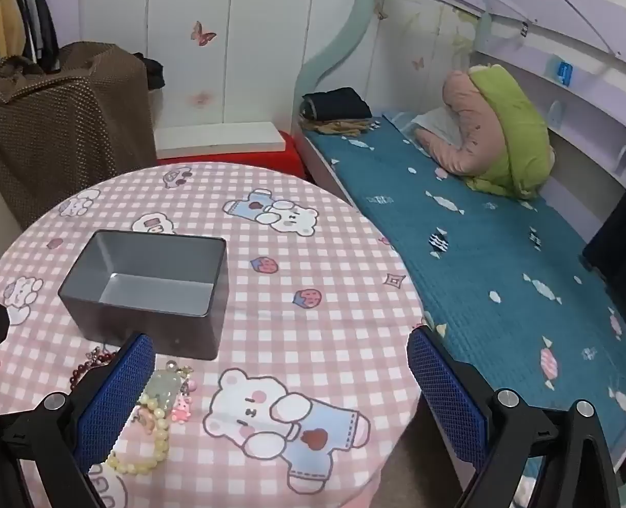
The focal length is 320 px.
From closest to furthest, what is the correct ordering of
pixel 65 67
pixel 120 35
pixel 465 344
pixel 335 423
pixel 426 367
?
pixel 426 367 < pixel 335 423 < pixel 465 344 < pixel 65 67 < pixel 120 35

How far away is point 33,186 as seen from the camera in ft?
2.382

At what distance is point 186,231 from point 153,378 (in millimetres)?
212

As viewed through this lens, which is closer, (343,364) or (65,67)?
(343,364)

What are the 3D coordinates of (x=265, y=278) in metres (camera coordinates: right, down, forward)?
(-0.053, 0.028, 0.355)

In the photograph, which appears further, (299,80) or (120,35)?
(299,80)

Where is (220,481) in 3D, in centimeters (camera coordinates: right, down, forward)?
(-6.5, 17.4, 18.8)

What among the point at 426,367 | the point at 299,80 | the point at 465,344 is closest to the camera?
the point at 426,367

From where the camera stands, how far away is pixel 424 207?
1094 mm

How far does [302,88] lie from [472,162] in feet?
3.080

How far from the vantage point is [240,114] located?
5.095ft

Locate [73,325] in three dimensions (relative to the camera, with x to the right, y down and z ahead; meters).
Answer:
(-0.248, 0.078, 0.257)

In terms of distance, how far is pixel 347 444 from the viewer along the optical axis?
0.746 ft

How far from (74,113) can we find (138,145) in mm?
381

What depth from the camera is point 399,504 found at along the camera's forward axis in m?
0.607

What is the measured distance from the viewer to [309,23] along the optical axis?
4.281ft

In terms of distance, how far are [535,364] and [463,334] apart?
0.235 m

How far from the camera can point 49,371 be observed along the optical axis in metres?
0.212

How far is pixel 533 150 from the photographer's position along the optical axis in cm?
113.1

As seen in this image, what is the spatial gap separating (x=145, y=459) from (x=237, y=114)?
65.42 inches

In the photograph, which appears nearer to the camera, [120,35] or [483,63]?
[120,35]

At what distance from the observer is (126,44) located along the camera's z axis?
108.1 centimetres

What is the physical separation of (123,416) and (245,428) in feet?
0.585
